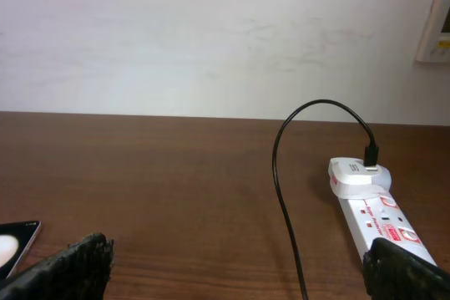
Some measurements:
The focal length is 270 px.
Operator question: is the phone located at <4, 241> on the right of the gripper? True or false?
False

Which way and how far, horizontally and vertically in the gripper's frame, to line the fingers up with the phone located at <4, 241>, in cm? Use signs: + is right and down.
[-26.2, 14.4]

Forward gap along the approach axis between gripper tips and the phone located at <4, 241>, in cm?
15.4

